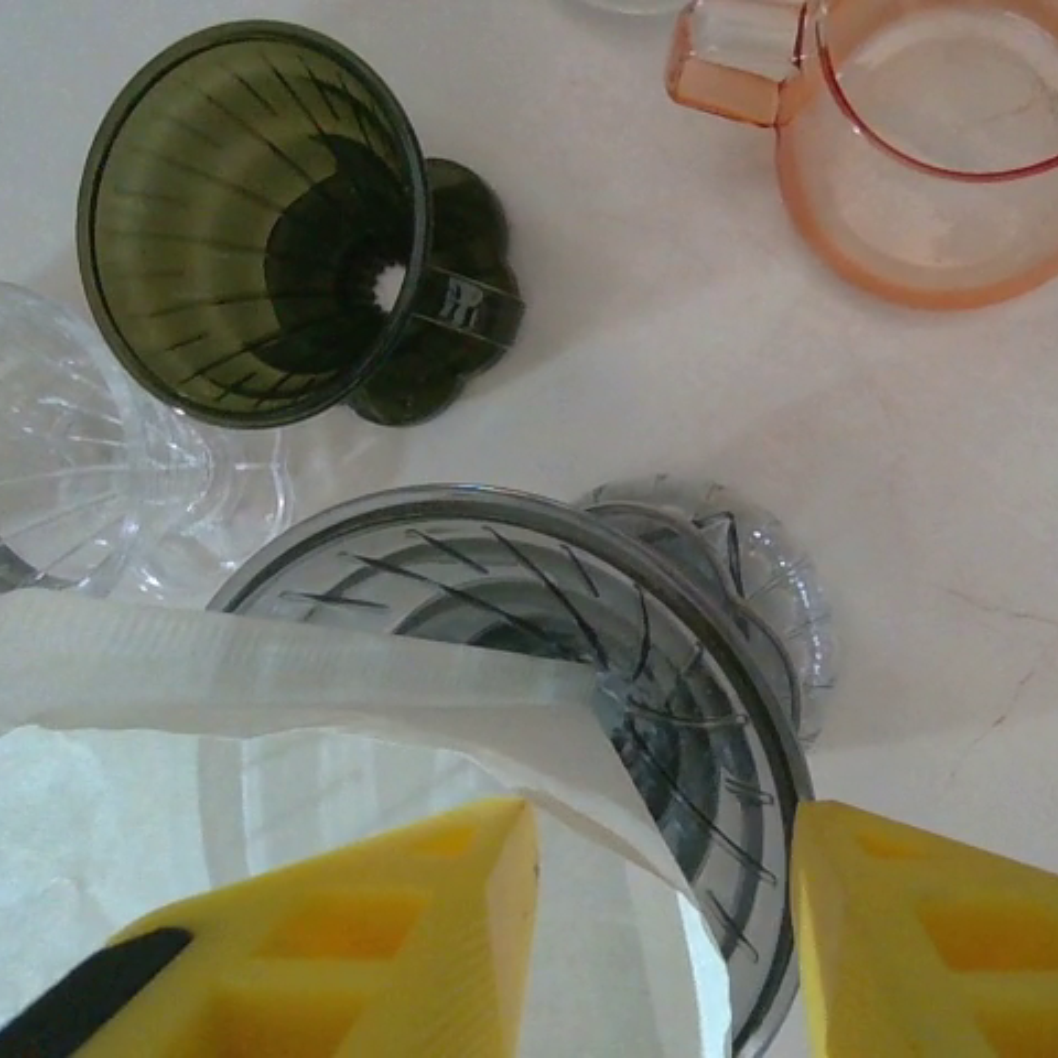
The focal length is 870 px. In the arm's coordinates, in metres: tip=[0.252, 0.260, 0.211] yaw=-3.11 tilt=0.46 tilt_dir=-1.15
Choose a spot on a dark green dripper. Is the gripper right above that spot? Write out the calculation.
Dark green dripper: pixel (263, 221)
Going straight down, the gripper lands at: (771, 604)
Gap right in the picture ≈ -0.159 m
Gap up in the picture ≈ 0.124 m
Picture right, in the arm's axes = (cos(yaw), sin(yaw)) = (cos(-3.11), sin(-3.11)) = (-1.000, -0.032)
Picture up, in the arm's axes = (-sin(yaw), cos(yaw)) = (0.032, -1.000)
Move = gap right × picture right + gap up × picture up = -0.159 × (-1.000, -0.032) + 0.124 × (0.032, -1.000) = (0.163, -0.119) m
Goal = tip + move = (0.252, 0.260) + (0.163, -0.119) = (0.415, 0.141) m
Distance to move = √(0.163² + (-0.119)²) = 0.202 m
Lined up (within 0.02 m)? 0.202 ≥ 0.02, so no
